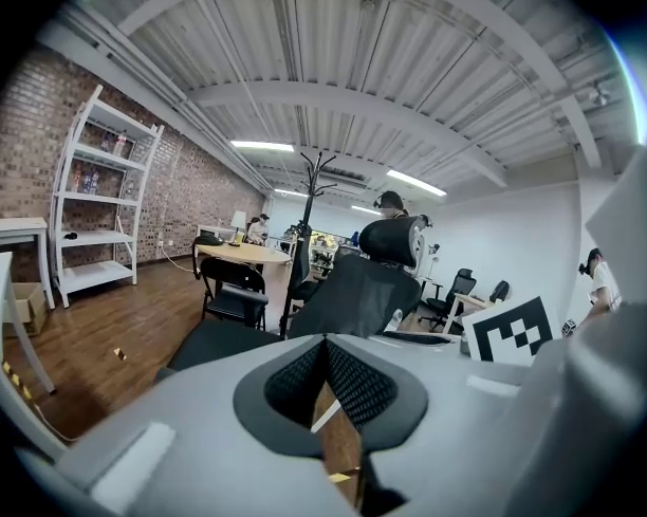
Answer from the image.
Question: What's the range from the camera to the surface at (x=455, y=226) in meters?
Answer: approx. 3.16 m

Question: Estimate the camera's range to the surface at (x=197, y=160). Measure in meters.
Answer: approx. 2.41 m

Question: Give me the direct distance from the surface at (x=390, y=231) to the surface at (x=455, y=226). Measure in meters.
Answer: approx. 3.97 m

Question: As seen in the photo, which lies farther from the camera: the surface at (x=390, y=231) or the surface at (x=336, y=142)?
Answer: the surface at (x=336, y=142)

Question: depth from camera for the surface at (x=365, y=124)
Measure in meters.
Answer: approx. 2.12 m

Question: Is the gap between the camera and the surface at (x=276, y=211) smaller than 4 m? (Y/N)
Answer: N

